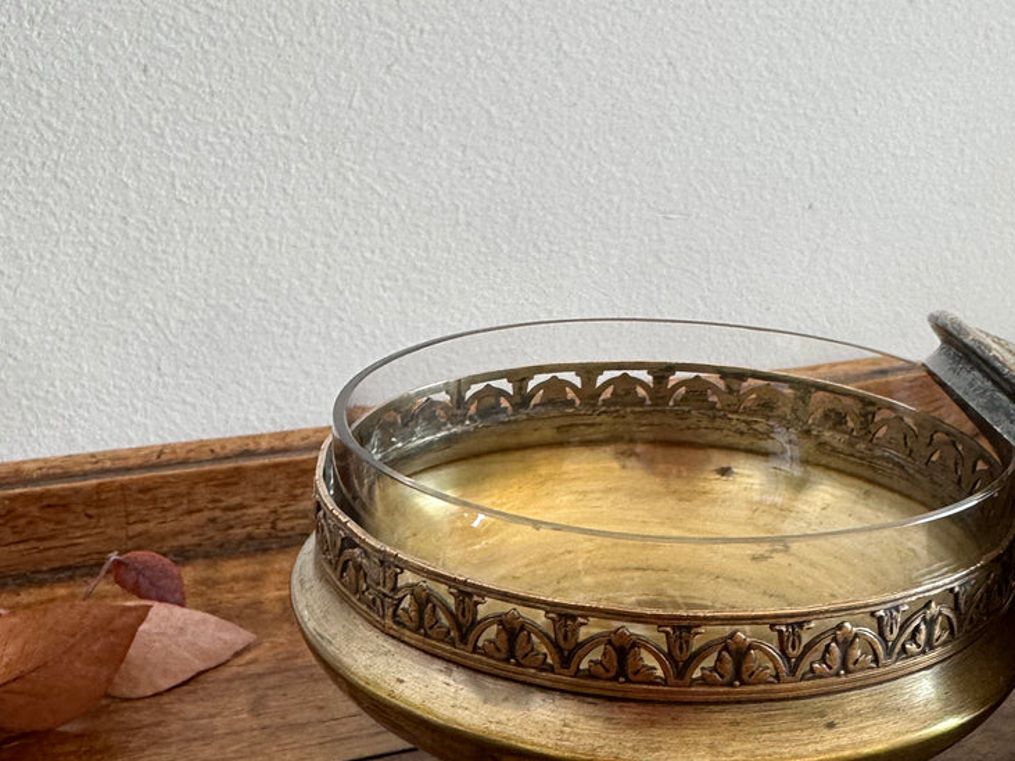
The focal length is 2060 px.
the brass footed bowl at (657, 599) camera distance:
0.400 m
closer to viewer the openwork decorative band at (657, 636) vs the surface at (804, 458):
The openwork decorative band at (657, 636)
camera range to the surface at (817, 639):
0.368 m
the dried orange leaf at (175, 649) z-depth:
0.479 m
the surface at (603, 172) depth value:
0.589 m
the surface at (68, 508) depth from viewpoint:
0.531 m
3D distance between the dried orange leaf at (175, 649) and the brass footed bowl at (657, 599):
0.141 m
